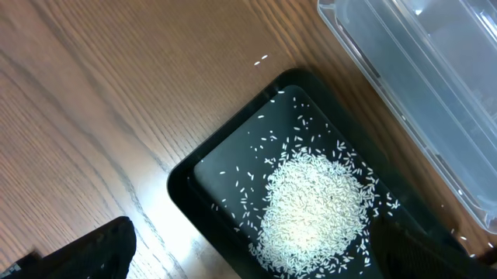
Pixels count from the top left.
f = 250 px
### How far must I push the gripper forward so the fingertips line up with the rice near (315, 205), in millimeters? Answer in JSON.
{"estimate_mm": 152}

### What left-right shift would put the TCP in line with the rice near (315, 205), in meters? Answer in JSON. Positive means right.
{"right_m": 0.074}

